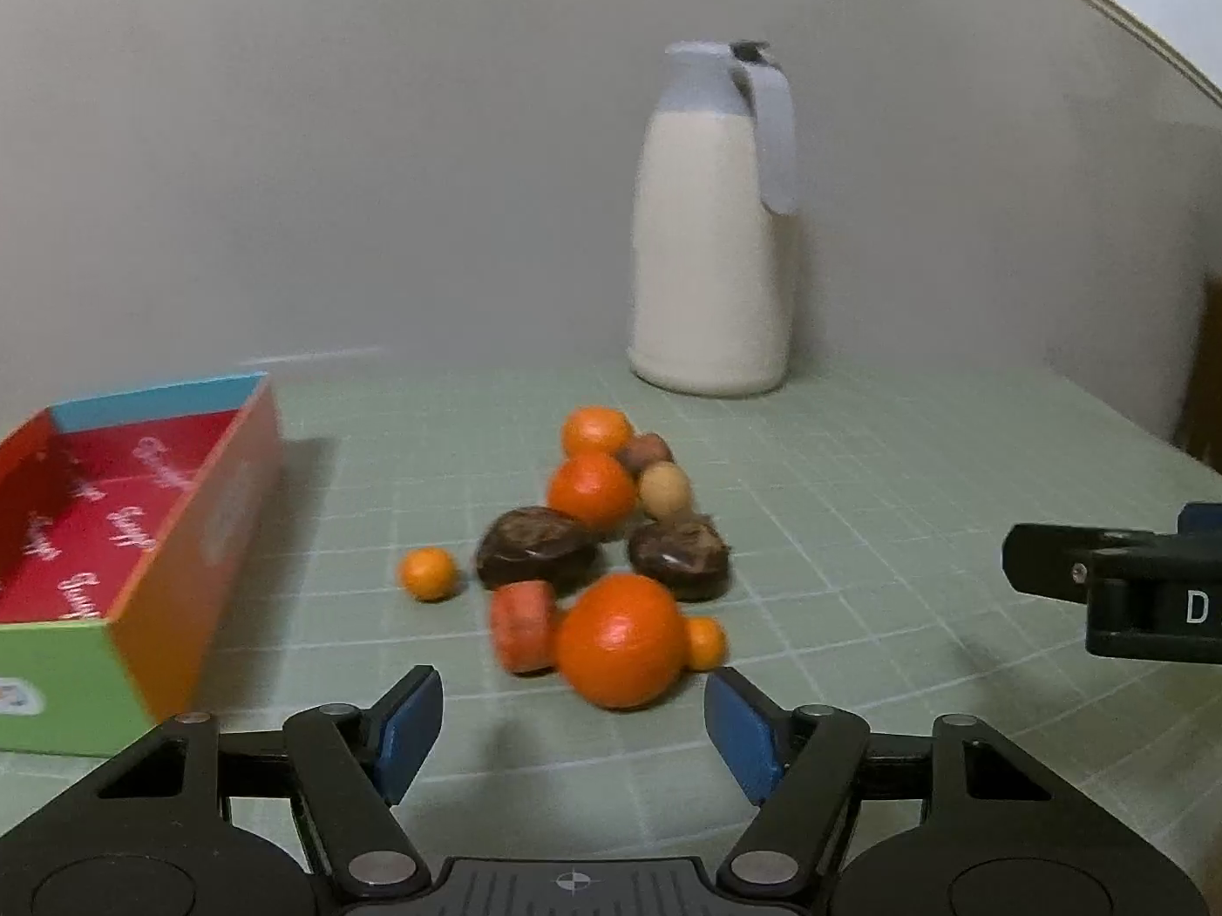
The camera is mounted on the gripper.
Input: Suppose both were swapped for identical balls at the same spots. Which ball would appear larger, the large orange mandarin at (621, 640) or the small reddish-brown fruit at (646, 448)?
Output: The large orange mandarin.
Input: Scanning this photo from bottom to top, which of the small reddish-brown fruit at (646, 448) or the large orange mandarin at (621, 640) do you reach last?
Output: The small reddish-brown fruit.
